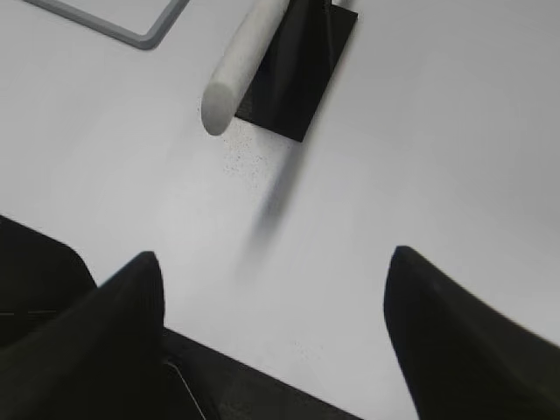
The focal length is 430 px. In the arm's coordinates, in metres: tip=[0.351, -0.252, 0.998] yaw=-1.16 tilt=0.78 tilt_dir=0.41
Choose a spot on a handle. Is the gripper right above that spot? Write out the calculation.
Handle: pixel (241, 61)
Spot straight below the gripper: (272, 327)
Offset right in the image ≈ -0.017 m
Offset up in the image ≈ 0.129 m
Image right, in the arm's axes = (cos(yaw), sin(yaw)) = (cos(-1.16), sin(-1.16)) = (0.399, -0.917)
Image up, in the arm's axes = (-sin(yaw), cos(yaw)) = (0.917, 0.399)
Move = offset right × image right + offset up × image up = -0.017 × (0.399, -0.917) + 0.129 × (0.917, 0.399) = (0.112, 0.067) m
Target = tip + move = (0.351, -0.252) + (0.112, 0.067) = (0.463, -0.185) m
Distance to move = √(0.112² + 0.067²) = 0.131 m
Lined up (within 0.02 m)? 0.131 ≥ 0.02, so no
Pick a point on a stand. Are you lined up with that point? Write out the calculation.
Stand: pixel (297, 79)
Spot straight below the gripper: (272, 327)
Offset right in the image ≈ 0.024 m
Offset up in the image ≈ 0.216 m
Image right, in the arm's axes = (cos(yaw), sin(yaw)) = (cos(-1.16), sin(-1.16)) = (0.399, -0.917)
Image up, in the arm's axes = (-sin(yaw), cos(yaw)) = (0.917, 0.399)
Move = offset right × image right + offset up × image up = 0.024 × (0.399, -0.917) + 0.216 × (0.917, 0.399) = (0.208, 0.064) m
Target = tip + move = (0.351, -0.252) + (0.208, 0.064) = (0.559, -0.188) m
Distance to move = √(0.208² + 0.064²) = 0.218 m
Lined up (within 0.02 m)? 0.218 ≥ 0.02, so no
